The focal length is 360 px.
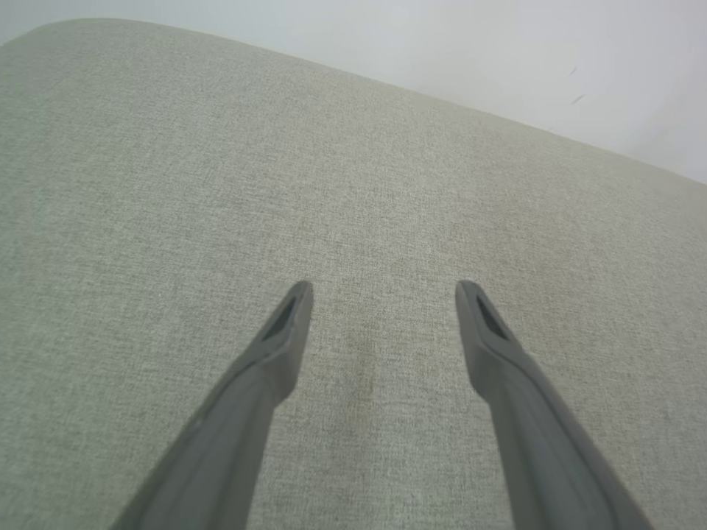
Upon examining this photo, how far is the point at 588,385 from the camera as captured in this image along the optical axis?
0.605 ft

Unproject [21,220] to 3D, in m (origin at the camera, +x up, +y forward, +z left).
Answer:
(0.022, 0.181, 0.164)

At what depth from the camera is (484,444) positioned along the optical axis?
0.160 meters

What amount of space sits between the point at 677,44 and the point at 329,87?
514mm

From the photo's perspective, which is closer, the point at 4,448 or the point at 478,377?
the point at 478,377

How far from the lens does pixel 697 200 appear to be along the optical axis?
1.207 feet

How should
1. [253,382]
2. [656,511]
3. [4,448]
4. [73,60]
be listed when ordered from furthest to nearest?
[73,60] > [656,511] > [4,448] > [253,382]

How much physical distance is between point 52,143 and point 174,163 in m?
0.072

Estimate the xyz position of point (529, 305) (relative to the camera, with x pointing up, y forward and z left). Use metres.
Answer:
(-0.024, 0.205, -0.104)

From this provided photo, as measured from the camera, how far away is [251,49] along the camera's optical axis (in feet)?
1.166

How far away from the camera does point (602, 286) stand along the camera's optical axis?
227 millimetres

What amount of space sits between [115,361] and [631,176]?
0.471 metres

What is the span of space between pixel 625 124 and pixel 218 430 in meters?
0.714

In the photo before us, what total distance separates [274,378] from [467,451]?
115mm

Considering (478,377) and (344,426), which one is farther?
(344,426)

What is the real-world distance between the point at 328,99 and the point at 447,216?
0.156 m

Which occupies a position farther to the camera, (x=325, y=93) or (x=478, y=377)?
(x=325, y=93)

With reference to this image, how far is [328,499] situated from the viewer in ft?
0.459

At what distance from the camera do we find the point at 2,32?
512mm

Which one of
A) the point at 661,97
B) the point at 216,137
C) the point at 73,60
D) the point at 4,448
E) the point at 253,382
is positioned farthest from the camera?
the point at 661,97

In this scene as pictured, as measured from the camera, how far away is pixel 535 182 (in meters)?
0.287

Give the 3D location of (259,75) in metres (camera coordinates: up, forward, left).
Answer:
(0.165, 0.309, 0.082)

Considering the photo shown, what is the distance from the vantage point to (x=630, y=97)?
505mm
